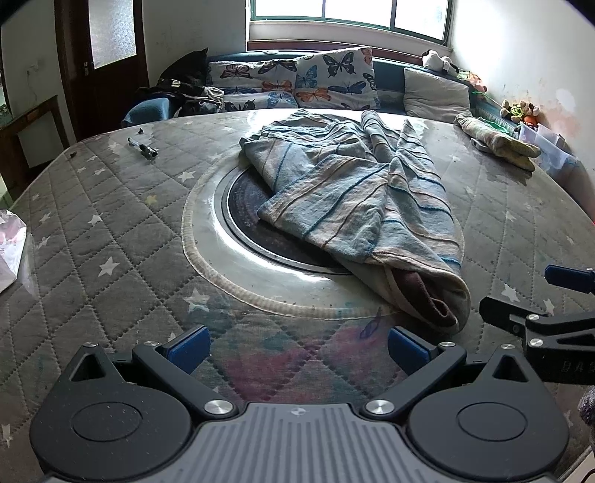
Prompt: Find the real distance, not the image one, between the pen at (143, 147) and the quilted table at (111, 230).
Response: Around 20.9 centimeters

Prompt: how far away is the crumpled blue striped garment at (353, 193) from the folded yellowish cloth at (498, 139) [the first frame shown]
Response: Around 43.3 centimeters

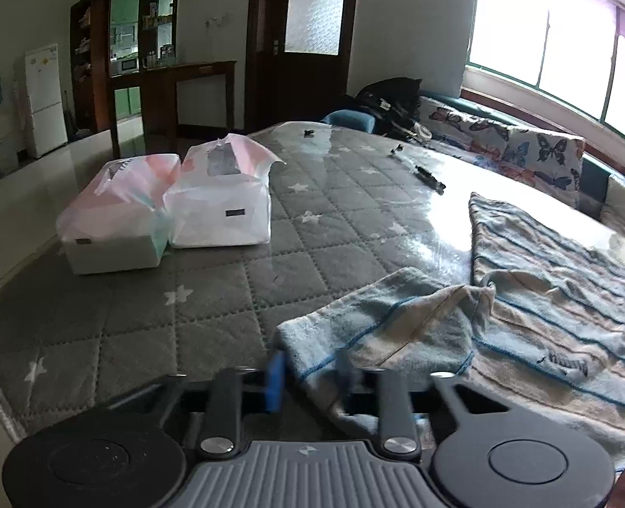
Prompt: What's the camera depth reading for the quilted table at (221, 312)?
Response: Around 19.3 centimeters

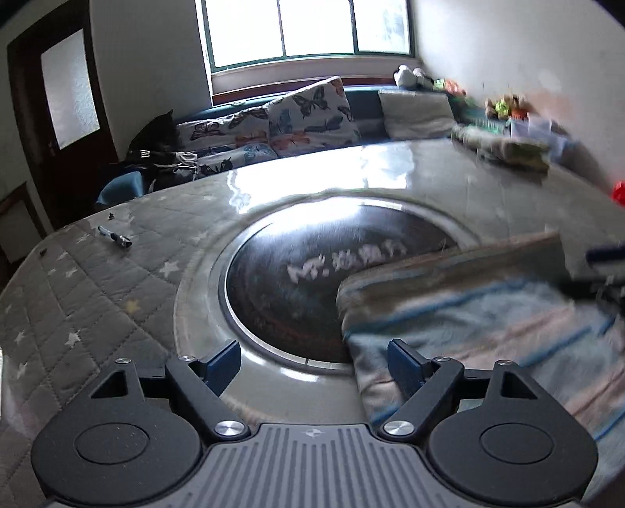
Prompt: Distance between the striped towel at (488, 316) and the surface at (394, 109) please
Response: Around 205.3 centimeters

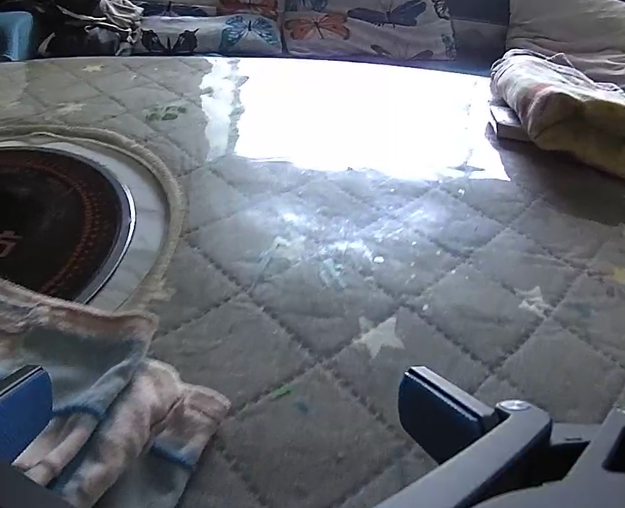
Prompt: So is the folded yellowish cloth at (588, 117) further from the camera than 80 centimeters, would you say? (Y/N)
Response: N

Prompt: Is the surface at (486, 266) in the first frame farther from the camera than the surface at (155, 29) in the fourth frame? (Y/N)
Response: N

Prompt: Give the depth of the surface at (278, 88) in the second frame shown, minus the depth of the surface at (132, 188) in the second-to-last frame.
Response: 124.4 centimeters

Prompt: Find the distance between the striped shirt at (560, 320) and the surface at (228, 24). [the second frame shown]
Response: Around 283.2 centimeters

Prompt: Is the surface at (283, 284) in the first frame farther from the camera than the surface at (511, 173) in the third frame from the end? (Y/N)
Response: N

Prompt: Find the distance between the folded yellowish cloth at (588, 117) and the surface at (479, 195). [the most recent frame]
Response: Around 12.9 centimeters

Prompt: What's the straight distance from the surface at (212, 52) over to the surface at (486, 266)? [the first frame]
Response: Around 211.8 centimeters

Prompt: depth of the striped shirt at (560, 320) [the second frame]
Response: Around 20.6 centimeters

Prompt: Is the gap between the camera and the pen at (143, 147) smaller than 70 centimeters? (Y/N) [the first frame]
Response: Y

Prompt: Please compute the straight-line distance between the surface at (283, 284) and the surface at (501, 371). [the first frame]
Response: Around 16.2 centimeters

